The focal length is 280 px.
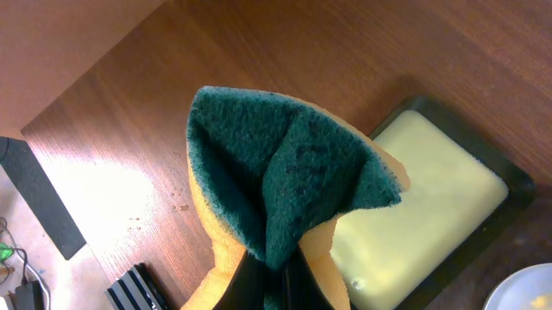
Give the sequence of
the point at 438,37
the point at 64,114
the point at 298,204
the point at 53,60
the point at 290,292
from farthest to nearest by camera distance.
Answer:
the point at 64,114 > the point at 53,60 > the point at 438,37 > the point at 298,204 > the point at 290,292

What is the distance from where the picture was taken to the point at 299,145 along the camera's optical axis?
8.5cm

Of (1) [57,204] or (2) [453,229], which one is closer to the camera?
(2) [453,229]

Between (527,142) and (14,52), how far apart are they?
0.753 metres

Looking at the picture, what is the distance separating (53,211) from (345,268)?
1586 mm

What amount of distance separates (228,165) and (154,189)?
1.334 ft

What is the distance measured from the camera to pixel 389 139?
1.316ft

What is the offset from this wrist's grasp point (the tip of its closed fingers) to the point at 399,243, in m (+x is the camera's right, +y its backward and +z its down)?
(0.165, -0.276, 0.083)

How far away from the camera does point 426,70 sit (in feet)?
1.378

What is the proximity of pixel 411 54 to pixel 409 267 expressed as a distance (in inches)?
12.25

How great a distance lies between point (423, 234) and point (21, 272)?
1.815 meters

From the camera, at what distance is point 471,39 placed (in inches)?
16.49

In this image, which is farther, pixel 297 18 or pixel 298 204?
pixel 297 18

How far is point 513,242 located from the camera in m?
0.351

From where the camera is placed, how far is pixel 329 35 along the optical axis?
0.459m

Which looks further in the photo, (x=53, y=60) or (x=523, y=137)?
(x=53, y=60)

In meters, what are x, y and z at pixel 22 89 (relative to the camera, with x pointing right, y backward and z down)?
(-0.428, -0.467, -0.112)

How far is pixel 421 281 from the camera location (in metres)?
0.358

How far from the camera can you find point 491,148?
35.7 centimetres

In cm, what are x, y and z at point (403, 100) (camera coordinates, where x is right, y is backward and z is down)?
(18.0, -39.8, -7.9)

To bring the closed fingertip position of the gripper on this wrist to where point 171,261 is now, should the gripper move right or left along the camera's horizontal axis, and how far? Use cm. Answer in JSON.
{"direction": "left", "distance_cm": 15.9}

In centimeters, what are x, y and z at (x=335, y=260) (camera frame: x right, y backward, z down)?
(7.9, -38.0, 14.3)

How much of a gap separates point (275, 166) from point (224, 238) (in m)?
0.028

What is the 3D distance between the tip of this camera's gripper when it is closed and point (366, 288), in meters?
0.328

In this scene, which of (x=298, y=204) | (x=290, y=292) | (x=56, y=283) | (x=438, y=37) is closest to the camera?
(x=290, y=292)

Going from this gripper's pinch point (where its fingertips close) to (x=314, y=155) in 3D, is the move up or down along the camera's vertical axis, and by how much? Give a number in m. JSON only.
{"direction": "up", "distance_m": 0.034}

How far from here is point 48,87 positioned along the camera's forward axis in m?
0.494
